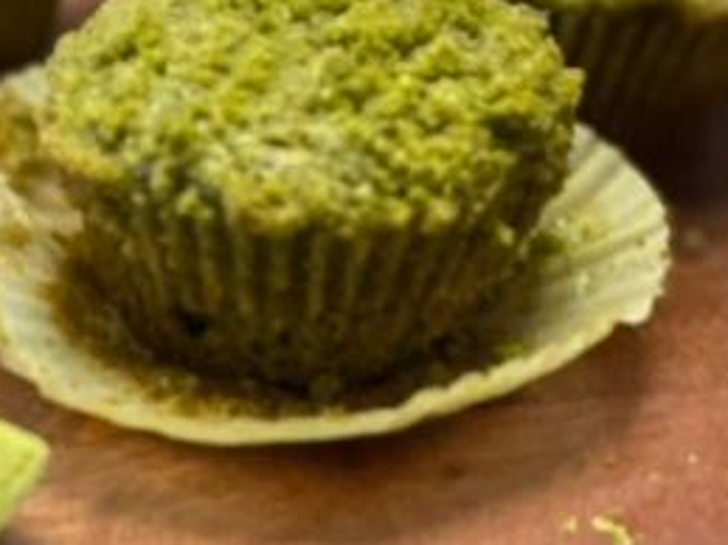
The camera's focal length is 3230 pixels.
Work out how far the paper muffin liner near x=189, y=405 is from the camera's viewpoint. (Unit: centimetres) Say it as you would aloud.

Forty-four centimetres

